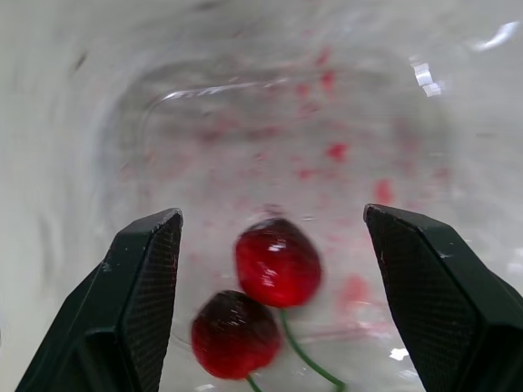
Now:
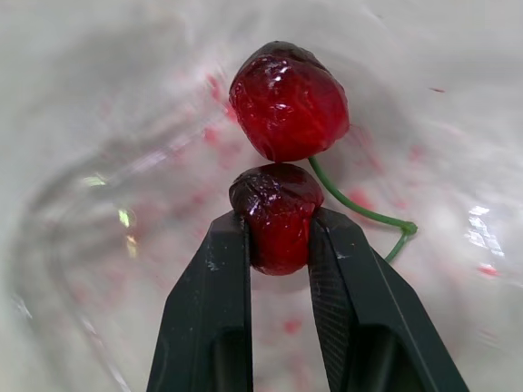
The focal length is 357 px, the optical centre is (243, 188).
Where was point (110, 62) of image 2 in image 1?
out of view
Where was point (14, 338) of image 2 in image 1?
[101, 171]
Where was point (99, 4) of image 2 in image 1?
out of view
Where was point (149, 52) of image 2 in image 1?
[290, 4]
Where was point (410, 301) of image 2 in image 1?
on the gripper
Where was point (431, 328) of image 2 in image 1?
on the gripper
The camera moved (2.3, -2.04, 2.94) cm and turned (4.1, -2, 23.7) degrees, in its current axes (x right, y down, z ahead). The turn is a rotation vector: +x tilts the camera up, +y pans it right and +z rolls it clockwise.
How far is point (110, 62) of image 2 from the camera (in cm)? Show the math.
Match in image 1: out of view, so can't triangulate
Depth by eye ~ 10.6 cm
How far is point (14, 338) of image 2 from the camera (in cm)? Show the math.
Match in image 1: (101, 171)
Lens distortion: small
With the camera's turn undone = (101, 171) rotated by (-4.1, 2, -23.7) degrees = (125, 251)
Parallax in x = 125 - 14 = 111 px
Pixels from centre = 125 - 243 = -118 px
Depth = (focal length * move right - pixels from centre * move ahead) / parallax = (357 * 2.3 - (-118) * 2.94) / 111 = (821.1 - (-346.92)) / 111 = 1168.02 / 111 = 10.5 cm
